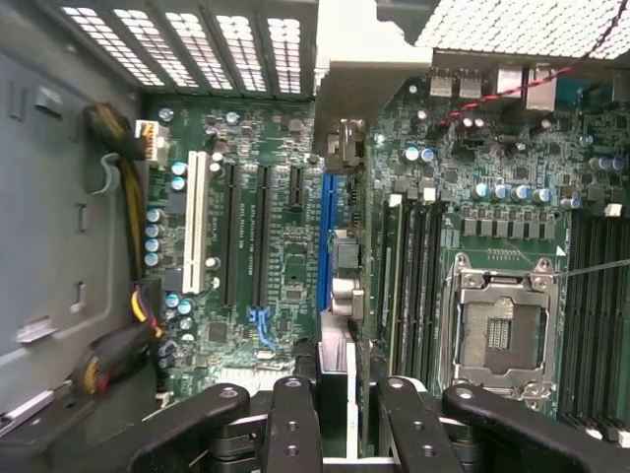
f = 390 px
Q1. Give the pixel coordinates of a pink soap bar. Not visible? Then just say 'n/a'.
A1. n/a

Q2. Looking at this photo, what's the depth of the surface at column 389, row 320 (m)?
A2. 0.248

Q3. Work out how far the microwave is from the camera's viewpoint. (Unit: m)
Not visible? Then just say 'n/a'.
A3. n/a

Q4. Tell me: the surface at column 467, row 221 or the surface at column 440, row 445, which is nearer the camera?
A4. surface at column 440, row 445

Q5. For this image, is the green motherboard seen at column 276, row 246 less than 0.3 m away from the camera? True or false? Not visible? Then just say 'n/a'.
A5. True

